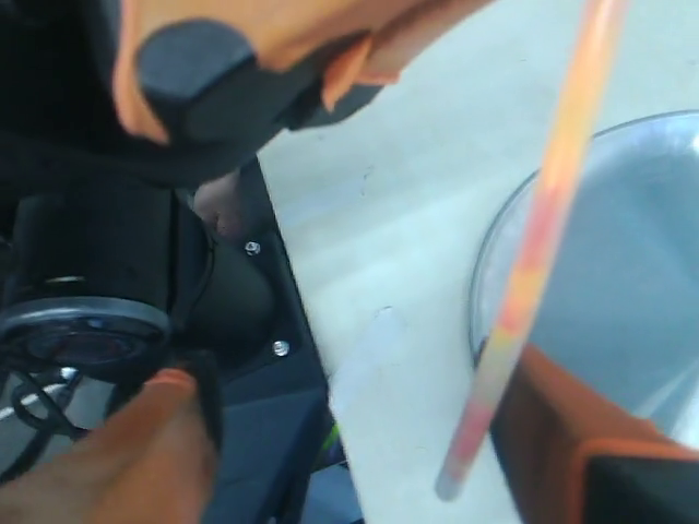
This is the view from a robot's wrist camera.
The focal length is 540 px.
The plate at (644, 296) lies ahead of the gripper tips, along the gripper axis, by 16.7cm.
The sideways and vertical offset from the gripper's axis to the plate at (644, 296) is 16.4cm right and 6.0cm down.
